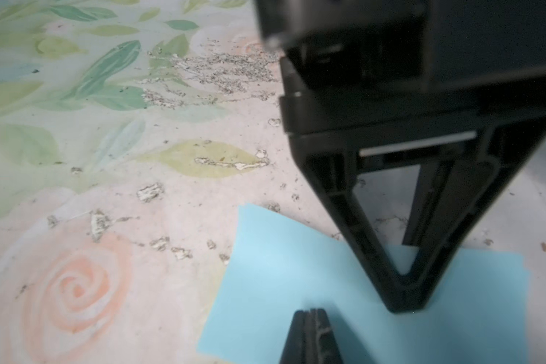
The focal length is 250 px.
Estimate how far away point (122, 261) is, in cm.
10.9
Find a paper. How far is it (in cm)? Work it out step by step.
Location: (457, 345)
Edge pixels: (222, 282), (525, 338)
Apparent span = sqrt((525 - 222)**2 + (338 - 282)**2) = 308 px
True span ~ 13.1 cm
Distance from the camera = focal length * true span / apparent span = 250 * 13.1 / 308 = 10.6 cm
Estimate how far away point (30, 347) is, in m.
0.091
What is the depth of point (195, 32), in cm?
20.3
